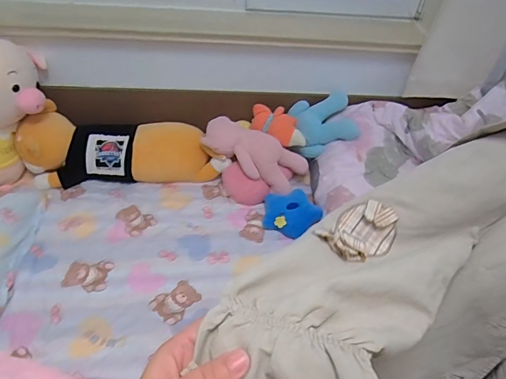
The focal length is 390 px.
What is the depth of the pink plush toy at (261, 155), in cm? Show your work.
Opposite edges: (206, 128), (290, 186)
True span: about 33.1 cm
Span in pixels = sqrt((290 - 206)^2 + (186 - 128)^2) = 102 px
Depth = focal length * true span / span in pixels = 390 * 33.1 / 102 = 126.6 cm
